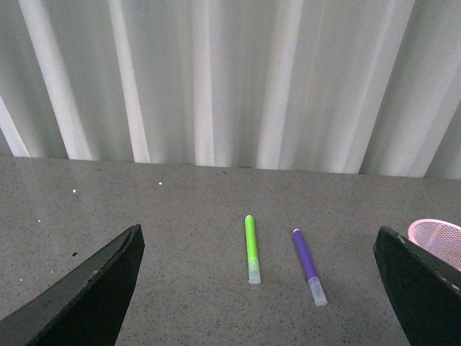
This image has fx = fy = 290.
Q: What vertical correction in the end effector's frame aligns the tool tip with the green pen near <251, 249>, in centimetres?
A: 24.9 down
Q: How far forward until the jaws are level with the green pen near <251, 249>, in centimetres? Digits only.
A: 25.3
